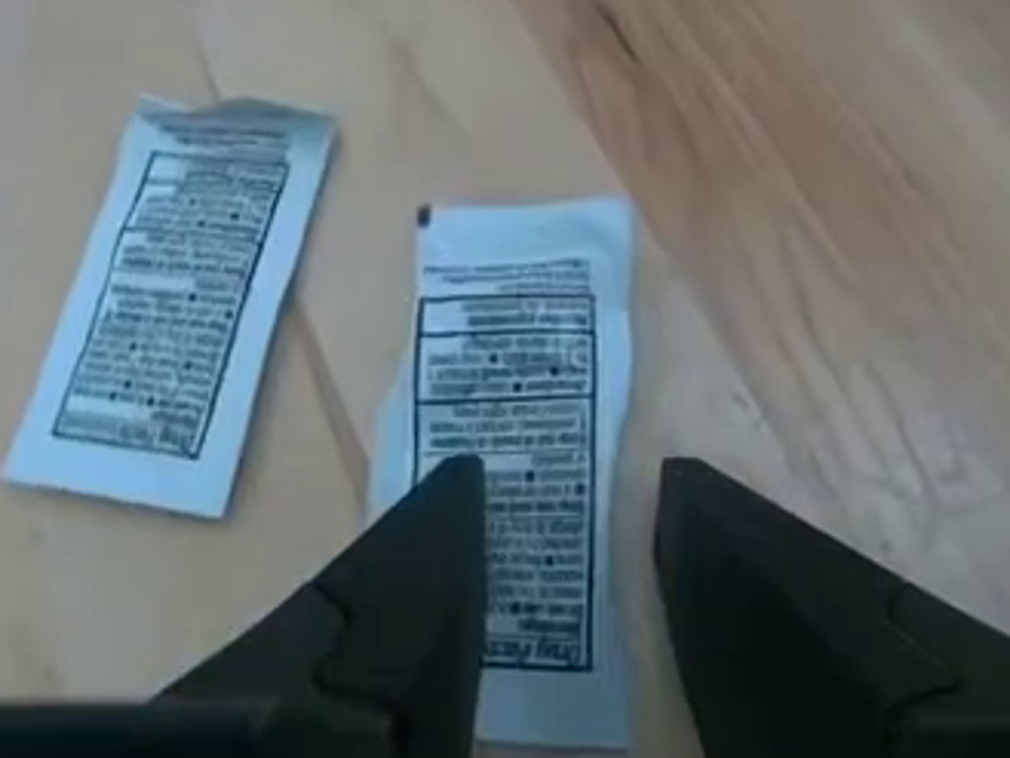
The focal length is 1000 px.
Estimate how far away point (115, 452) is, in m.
0.096
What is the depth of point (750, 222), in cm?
9.3
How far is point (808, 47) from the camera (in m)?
0.098
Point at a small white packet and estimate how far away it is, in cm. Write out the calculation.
Pixel: (142, 409)
Endpoints: (112, 498), (225, 105)
Apparent span = sqrt((225 - 112)**2 + (498 - 105)**2) = 409 px
Physical span ~ 4.2 cm
Distance from the camera = focal length * physical span / apparent span = 1000 * 4.2 / 409 = 10.3 cm
